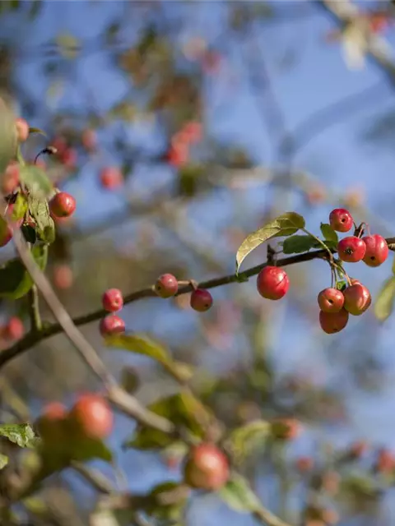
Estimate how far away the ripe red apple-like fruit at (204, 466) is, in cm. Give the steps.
Edge pixels: (207, 442), (207, 491)
Real span ≈ 2.2 cm
Span in the image = 491 − 442 = 49 px
Focal length ≈ 1600 px
Depth = focal length × real span / span in the image = 1600 × 2.2 / 49 = 71.8 cm
